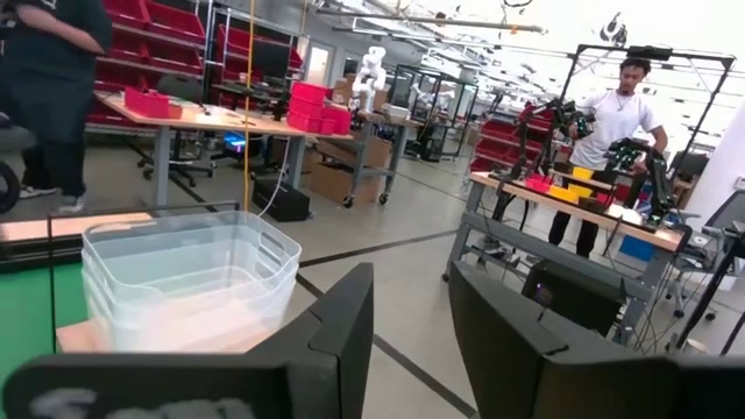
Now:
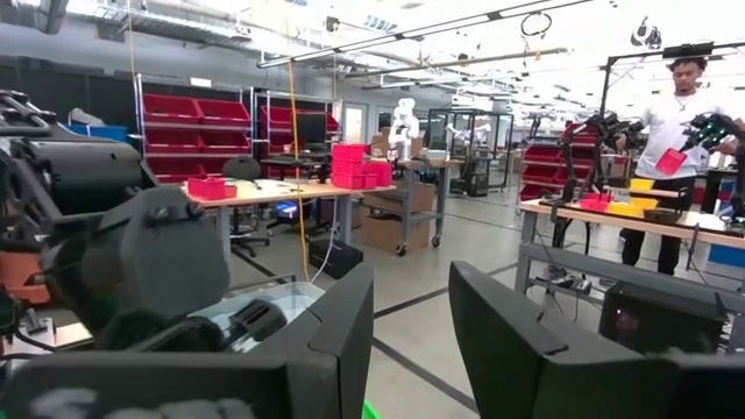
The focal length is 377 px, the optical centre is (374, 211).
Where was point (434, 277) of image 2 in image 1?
[378, 232]
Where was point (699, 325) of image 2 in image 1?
[602, 304]
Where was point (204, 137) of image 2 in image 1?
[149, 47]
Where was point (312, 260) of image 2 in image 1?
[256, 198]
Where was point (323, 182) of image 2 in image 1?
[277, 119]
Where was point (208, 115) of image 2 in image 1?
[156, 22]
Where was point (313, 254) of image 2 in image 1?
[258, 193]
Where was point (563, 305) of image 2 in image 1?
[492, 274]
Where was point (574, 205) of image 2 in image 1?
[520, 183]
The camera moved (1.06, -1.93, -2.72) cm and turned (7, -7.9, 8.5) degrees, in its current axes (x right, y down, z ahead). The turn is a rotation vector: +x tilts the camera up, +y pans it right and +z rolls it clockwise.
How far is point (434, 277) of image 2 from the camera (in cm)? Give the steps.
Match in image 1: (378, 232)
Lens distortion: small
With the camera's turn undone = (378, 232) rotated by (-7, 7.9, -8.5) degrees = (437, 274)
Disparity in x = 437 - 434 = 3 px, too small to triangulate
Estimated depth: about 321.2 cm
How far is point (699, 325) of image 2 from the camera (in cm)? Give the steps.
Match in image 1: (602, 304)
Lens distortion: small
With the camera's turn undone = (602, 304) rotated by (-7, 7.9, -8.5) degrees = (707, 323)
Disparity in x = 707 - 699 = 8 px, too small to triangulate
Estimated depth: about 168.8 cm
